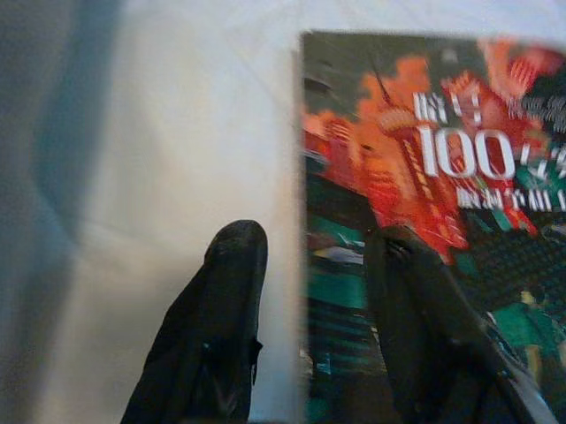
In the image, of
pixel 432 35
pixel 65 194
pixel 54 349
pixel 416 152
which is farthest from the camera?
pixel 432 35

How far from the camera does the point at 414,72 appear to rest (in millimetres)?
180

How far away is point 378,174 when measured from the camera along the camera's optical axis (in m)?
0.15

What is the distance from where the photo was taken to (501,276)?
0.14m

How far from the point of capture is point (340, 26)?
18.7 centimetres

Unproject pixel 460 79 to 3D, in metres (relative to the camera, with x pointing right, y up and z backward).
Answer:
(0.090, 0.069, -0.182)

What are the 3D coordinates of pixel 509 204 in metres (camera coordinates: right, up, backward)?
(0.099, 0.004, -0.156)

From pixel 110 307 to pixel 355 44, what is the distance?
165 mm

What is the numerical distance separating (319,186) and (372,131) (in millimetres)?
39

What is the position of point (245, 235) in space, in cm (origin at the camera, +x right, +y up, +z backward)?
(-1.0, -0.5, -8.5)

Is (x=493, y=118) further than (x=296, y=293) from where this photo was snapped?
Yes

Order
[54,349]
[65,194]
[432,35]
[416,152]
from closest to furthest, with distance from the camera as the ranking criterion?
[54,349]
[65,194]
[416,152]
[432,35]

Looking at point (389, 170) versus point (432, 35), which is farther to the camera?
point (432, 35)

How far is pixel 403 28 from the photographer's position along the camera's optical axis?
0.19 m

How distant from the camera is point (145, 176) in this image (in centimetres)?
14.3

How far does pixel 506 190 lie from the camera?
0.522 feet

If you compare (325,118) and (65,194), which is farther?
(325,118)

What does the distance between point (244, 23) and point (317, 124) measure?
6.8 cm

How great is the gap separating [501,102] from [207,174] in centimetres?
15.2

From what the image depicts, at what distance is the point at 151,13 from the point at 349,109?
0.11 meters

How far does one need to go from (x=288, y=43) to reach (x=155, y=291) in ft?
0.44

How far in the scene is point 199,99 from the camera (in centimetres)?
16.0

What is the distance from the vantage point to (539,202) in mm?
159
